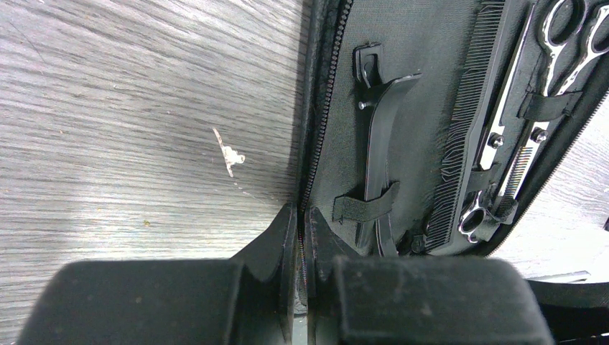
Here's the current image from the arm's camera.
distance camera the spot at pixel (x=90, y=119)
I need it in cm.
approximately 9.7cm
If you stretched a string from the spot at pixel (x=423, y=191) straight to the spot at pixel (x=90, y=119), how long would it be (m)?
approximately 0.171m
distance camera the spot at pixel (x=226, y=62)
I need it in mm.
approximately 107mm
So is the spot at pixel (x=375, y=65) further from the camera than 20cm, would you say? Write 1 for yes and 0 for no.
0
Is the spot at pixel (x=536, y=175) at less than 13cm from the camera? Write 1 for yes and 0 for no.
0
